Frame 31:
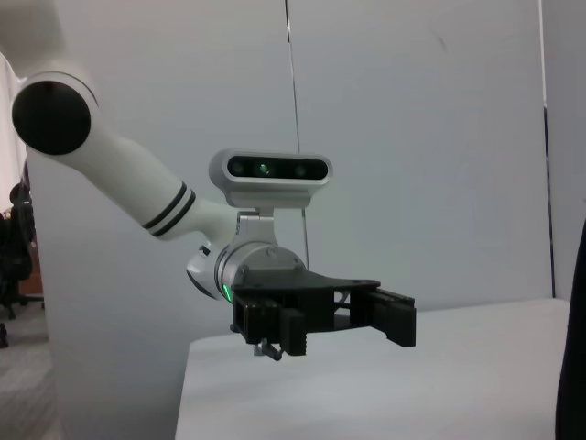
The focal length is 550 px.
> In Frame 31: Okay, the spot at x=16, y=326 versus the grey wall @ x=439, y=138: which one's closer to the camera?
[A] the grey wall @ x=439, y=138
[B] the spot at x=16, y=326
[A] the grey wall @ x=439, y=138
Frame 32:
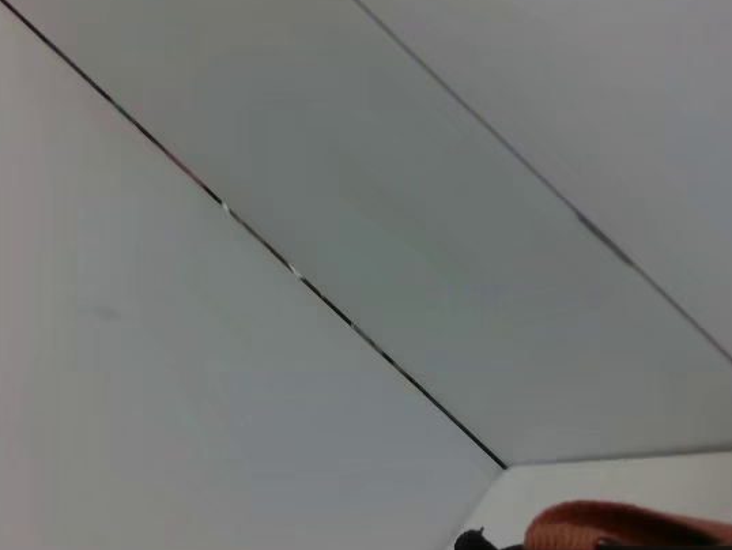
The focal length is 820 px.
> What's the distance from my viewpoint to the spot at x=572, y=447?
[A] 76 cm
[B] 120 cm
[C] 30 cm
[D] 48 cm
[A] 76 cm
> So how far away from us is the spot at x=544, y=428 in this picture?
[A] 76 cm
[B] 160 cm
[A] 76 cm
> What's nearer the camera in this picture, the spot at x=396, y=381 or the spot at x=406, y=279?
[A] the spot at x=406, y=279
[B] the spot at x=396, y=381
[A] the spot at x=406, y=279
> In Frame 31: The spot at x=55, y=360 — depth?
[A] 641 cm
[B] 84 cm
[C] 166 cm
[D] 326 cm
[B] 84 cm
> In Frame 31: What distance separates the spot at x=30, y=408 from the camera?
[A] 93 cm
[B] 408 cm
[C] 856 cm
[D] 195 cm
[D] 195 cm
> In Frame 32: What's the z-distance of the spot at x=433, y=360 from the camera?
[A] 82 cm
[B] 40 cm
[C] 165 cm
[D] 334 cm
[A] 82 cm
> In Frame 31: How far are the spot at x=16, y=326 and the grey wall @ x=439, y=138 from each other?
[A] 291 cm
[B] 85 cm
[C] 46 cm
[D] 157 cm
[A] 291 cm
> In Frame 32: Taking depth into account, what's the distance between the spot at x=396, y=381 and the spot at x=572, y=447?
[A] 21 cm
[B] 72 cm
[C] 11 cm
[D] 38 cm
[A] 21 cm
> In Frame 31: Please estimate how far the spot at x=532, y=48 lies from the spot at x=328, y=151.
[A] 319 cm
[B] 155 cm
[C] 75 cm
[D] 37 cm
[D] 37 cm
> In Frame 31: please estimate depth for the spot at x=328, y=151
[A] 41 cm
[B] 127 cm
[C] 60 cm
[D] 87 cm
[D] 87 cm
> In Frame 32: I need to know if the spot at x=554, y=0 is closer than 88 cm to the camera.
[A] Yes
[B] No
[A] Yes
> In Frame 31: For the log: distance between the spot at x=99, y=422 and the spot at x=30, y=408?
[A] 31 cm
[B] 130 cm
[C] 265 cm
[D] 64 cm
[B] 130 cm
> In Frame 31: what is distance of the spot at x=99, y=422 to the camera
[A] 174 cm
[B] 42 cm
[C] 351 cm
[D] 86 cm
[D] 86 cm
